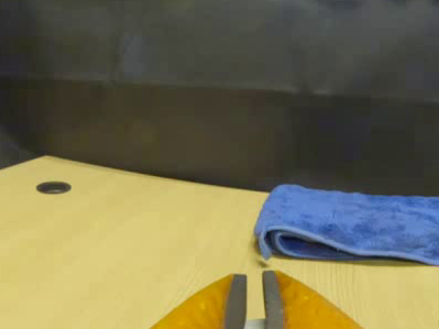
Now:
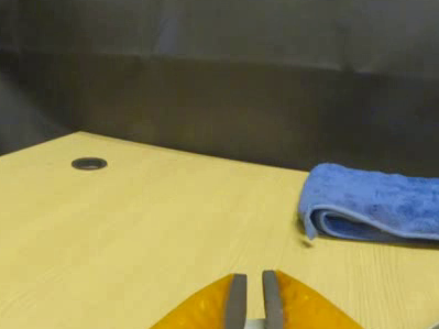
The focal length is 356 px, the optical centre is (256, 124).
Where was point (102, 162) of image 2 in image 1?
[67, 186]
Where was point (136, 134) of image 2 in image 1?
[100, 158]
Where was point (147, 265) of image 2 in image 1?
[108, 286]
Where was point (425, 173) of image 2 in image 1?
[385, 189]
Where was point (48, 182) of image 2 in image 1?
[16, 204]
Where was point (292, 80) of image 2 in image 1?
[249, 103]
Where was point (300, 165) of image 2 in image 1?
[260, 187]
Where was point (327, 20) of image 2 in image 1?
[283, 42]
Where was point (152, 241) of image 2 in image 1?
[113, 263]
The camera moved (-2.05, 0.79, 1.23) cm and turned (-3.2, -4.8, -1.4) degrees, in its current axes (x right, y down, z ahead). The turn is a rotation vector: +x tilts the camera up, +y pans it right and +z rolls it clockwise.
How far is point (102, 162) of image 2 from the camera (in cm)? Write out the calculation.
In image 1: (67, 186)
Lens distortion: too large to triangulate
Depth by eye ≈ 59.1 cm
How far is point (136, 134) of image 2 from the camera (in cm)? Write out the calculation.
In image 1: (100, 158)
Lens distortion: too large to triangulate
Depth by eye ≈ 70.6 cm
